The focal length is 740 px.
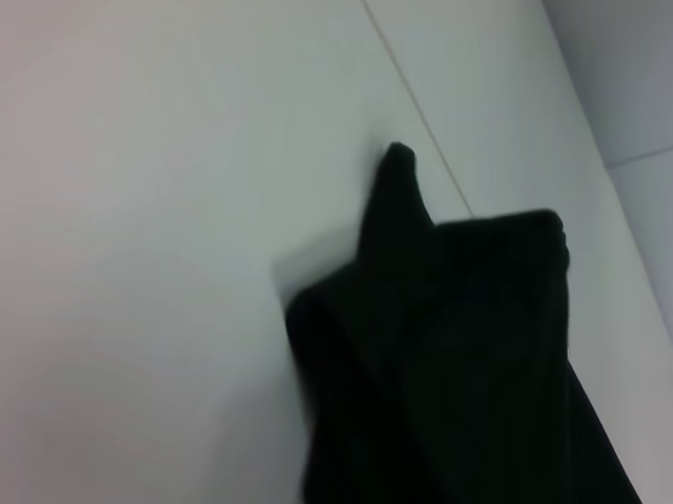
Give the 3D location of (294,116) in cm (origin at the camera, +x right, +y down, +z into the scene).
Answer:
(-1.4, -4.6, 25.0)

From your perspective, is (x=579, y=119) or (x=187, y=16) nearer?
(x=187, y=16)

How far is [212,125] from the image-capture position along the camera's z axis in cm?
20.4

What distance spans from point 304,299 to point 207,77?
0.227ft

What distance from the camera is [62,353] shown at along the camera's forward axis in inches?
5.44

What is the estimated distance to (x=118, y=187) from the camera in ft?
0.54

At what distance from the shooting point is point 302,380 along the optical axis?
0.21 meters

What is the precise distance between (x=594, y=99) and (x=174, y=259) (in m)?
0.91

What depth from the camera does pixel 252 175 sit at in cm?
21.5

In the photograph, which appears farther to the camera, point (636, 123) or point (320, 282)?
point (636, 123)

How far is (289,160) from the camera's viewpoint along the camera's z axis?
0.24 metres

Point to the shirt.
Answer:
[471,384]

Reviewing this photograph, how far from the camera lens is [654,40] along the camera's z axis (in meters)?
0.91

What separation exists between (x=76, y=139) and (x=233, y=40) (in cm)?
8.5

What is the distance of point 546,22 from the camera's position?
89.6 cm

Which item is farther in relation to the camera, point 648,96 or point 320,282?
point 648,96

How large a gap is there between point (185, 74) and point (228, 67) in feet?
0.08

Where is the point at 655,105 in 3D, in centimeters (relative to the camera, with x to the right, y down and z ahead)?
(40.6, -18.7, 96.3)
